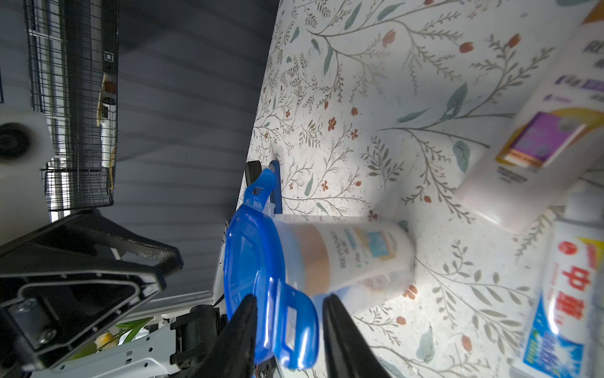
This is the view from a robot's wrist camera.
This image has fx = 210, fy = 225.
Is it the case that the point at (x=125, y=31) lies farther from the camera than the cream bottle at (x=313, y=255)? (yes/no) Yes
Estimate depth: the point at (x=464, y=231). Answer in centimetres. Reply in plain English. From the lens, the point at (x=464, y=231) is about 15.9 centimeters away.
Looking at this photo, is the point at (x=343, y=312) or the point at (x=411, y=352) farther from where the picture was taken? Reply in plain English. In terms of distance to the camera, between the point at (x=343, y=312) and the point at (x=411, y=352) the larger belongs to the point at (x=411, y=352).
what is distance between the cream bottle at (x=313, y=255) and the point at (x=252, y=150)
Answer in centimetres. Reply in plain English. The estimated distance from the point at (x=252, y=150) to the cream bottle at (x=313, y=255) is 43.9 centimeters.
Is it the point at (x=252, y=150) or the point at (x=409, y=228) that's closer to the camera? Reply in plain English. Of the point at (x=252, y=150) and the point at (x=409, y=228), the lower depth value goes to the point at (x=409, y=228).
Depth reading at the point at (x=195, y=34), in centimetres? Reply in plain English. The point at (x=195, y=34) appears at a camera distance of 46.1 centimeters.
